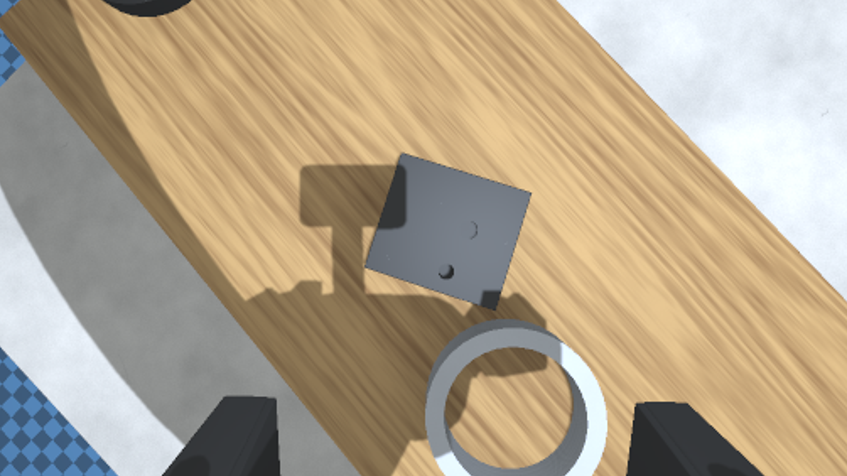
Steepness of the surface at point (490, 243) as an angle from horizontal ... 0 degrees
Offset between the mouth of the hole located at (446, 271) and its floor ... 1.7cm
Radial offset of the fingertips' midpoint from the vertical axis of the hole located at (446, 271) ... 2.2cm
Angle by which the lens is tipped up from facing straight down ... 2 degrees
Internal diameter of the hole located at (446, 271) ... 0.9cm
